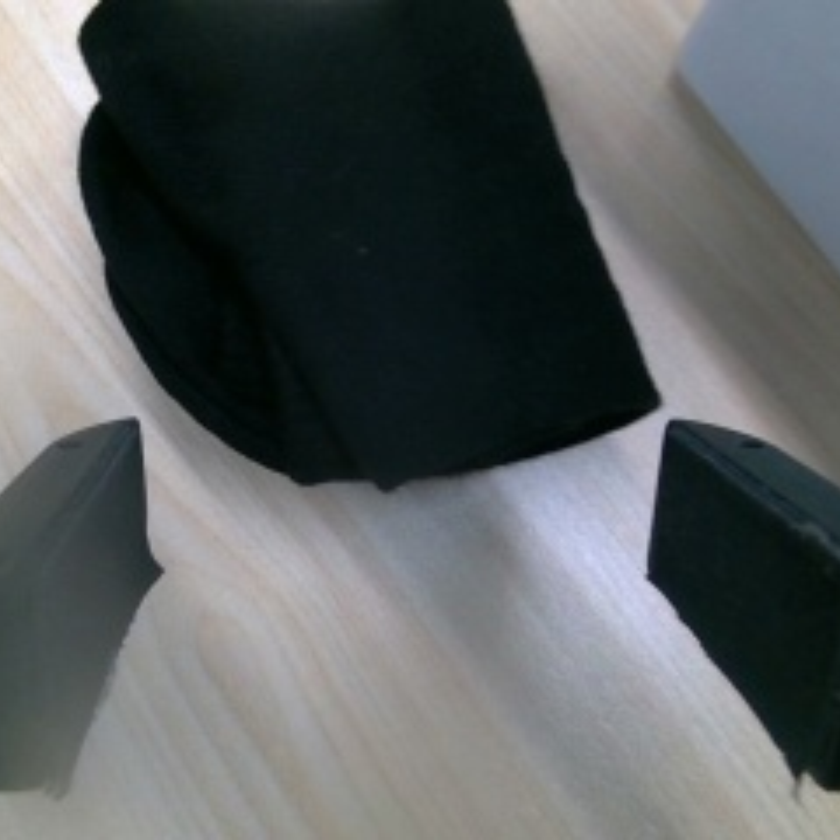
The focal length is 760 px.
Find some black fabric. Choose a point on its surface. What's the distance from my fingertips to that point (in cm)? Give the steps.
Where the fingertips would meet: at (395, 463), depth ≈ 11.2 cm
Black fabric: at (365, 292), depth ≈ 13.3 cm
Ahead = object depth − fingertip depth = 13.3 − 11.2 = 2.1 cm
Right of the fingertips ≈ -0.3 cm
Down from the fingertips ≈ -2.9 cm
Straight-line distance = √(ahead² + right² + down²) = √(2.1² + (-0.3)² + (-2.9)²) = 3.6 cm
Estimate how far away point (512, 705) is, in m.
0.144
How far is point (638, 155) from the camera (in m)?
0.161
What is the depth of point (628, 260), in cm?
15.8
